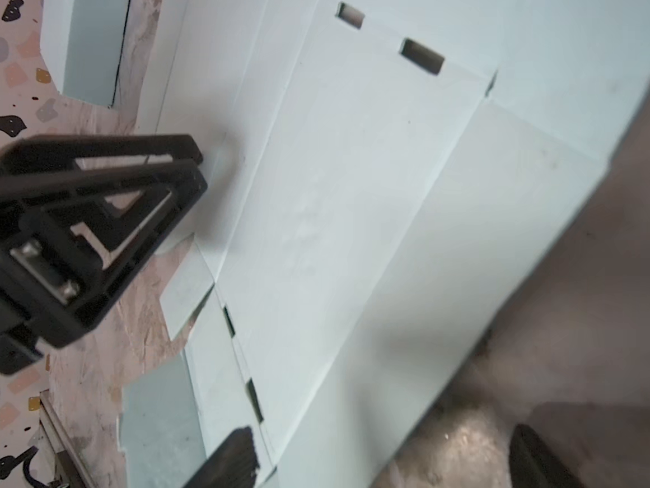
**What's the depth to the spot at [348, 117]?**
132 mm

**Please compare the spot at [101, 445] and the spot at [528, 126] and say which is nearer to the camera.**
the spot at [528, 126]

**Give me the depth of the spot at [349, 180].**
131 mm

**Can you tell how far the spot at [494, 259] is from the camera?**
95 mm

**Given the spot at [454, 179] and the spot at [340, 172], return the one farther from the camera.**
the spot at [340, 172]

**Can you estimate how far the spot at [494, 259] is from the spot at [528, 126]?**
33 mm

